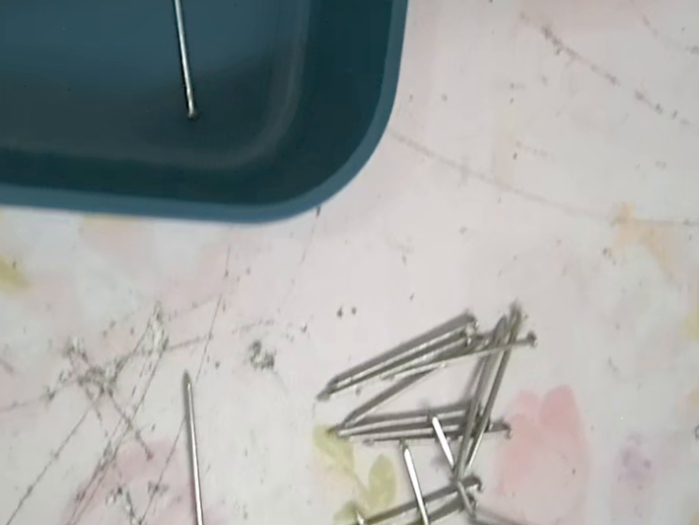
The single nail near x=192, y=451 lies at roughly 27 cm from the camera.
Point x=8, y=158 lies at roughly 22 cm from the camera.
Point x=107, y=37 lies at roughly 24 cm from the camera.
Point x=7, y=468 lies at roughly 24 cm from the camera.
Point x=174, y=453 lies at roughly 27 cm from the camera.
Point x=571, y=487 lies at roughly 35 cm from the camera.
